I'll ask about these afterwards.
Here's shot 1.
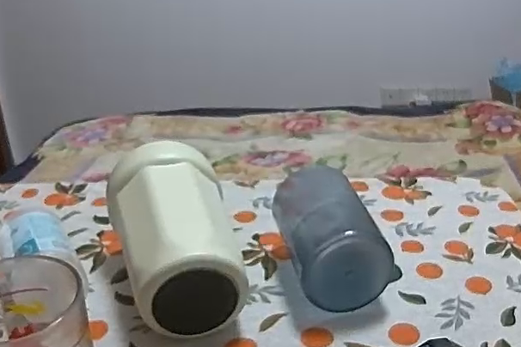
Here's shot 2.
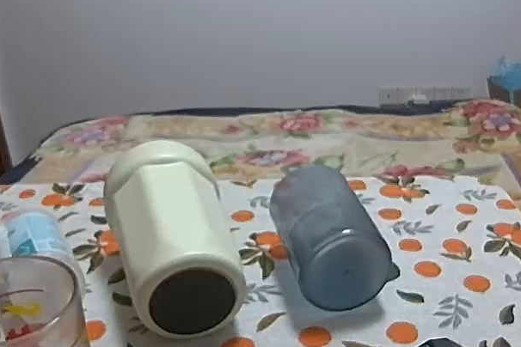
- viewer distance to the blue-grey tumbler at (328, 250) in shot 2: 31.4 centimeters
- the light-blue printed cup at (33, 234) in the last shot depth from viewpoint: 35.9 centimeters
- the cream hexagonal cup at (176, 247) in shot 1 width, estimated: 7.2 centimeters
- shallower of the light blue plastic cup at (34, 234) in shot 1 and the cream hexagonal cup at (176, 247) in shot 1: the cream hexagonal cup
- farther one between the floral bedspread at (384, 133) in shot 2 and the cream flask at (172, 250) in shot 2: the floral bedspread
